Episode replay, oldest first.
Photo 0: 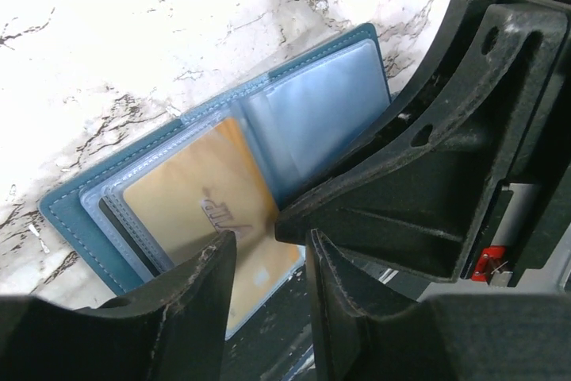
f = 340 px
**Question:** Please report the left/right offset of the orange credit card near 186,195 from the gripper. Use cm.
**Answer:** Close to 3.5 cm left.

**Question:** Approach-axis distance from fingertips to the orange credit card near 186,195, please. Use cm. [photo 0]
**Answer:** 1.0 cm or so.

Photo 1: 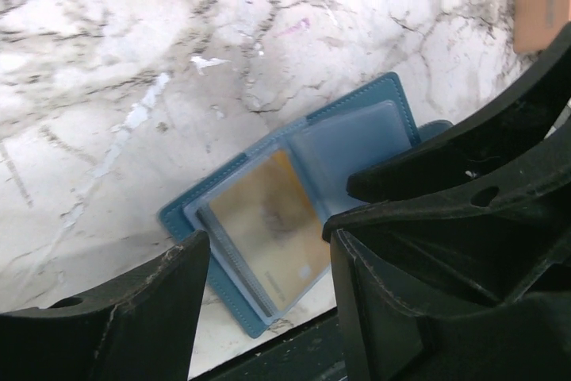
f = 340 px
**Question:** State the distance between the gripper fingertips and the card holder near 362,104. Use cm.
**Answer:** About 9.8 cm from the card holder near 362,104.

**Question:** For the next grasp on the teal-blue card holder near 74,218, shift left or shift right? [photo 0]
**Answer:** Left, as far as I can tell.

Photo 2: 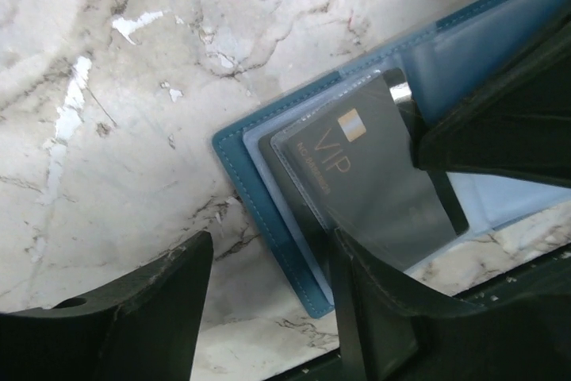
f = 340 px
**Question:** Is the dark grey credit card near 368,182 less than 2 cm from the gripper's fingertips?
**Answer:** No

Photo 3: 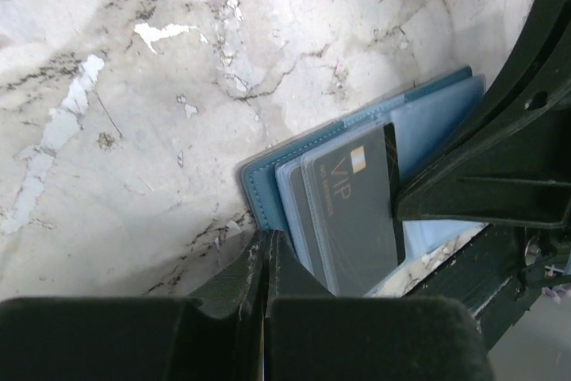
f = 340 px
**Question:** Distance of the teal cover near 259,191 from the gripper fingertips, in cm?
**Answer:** Around 2.1 cm, I'd say.

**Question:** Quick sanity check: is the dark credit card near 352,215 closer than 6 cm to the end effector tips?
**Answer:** Yes

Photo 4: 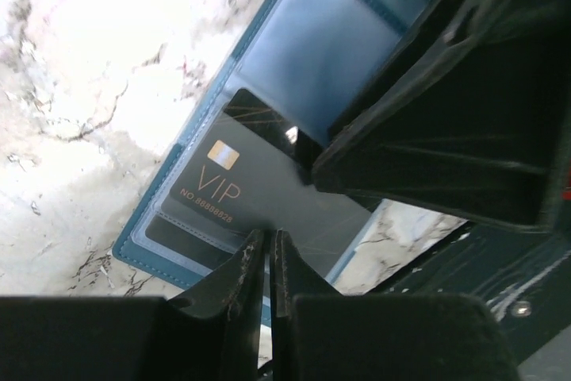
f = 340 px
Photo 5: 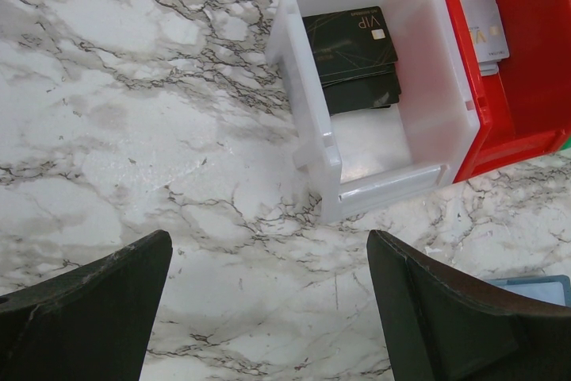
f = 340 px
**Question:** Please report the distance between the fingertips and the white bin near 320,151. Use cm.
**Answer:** Close to 9.4 cm.

